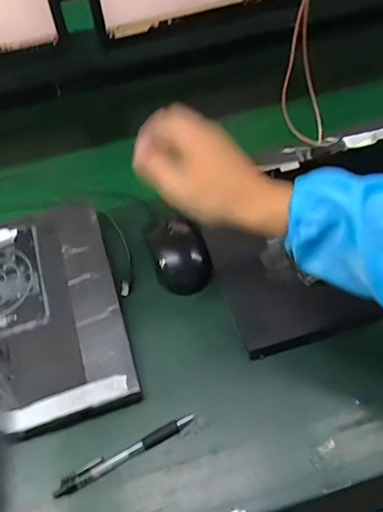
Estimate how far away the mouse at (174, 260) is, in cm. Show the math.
Endpoints: (167, 217), (193, 294)
Actual span ~ 9.6 cm
Span in the image = sqrt((193 - 167)**2 + (294 - 217)**2) = 81 px
Focal length ~ 460 px
Distance from the camera = focal length * actual span / span in the image = 460 * 9.6 / 81 = 54.5 cm
